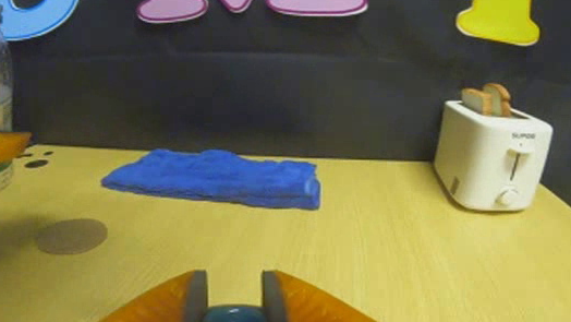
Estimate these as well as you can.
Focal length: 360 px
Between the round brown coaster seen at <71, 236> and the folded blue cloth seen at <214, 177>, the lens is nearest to the round brown coaster.
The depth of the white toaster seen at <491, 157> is 0.446 meters.
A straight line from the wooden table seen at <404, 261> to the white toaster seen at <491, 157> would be 0.218 meters long.
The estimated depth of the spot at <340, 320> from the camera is 0.102 meters.
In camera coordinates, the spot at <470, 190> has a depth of 0.487 meters.
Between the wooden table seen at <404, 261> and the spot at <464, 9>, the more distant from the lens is the spot at <464, 9>.
